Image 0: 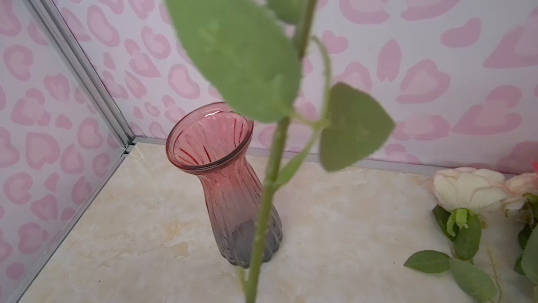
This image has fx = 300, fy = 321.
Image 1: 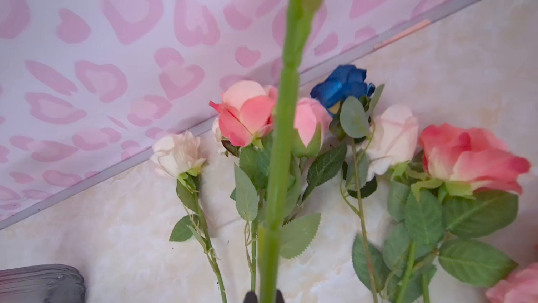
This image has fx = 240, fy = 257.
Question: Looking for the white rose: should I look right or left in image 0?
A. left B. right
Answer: B.

